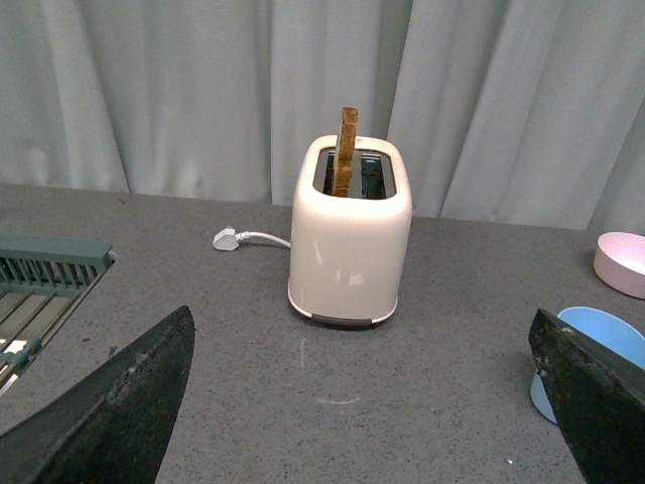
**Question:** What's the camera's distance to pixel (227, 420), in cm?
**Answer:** About 37.6 cm from the camera.

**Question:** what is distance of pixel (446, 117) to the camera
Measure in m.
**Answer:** Its depth is about 0.634 m.

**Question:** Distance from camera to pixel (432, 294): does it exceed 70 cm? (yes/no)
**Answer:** No

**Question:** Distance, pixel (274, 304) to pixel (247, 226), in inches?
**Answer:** Close to 7.8 in.

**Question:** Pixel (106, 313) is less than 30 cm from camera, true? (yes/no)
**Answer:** No

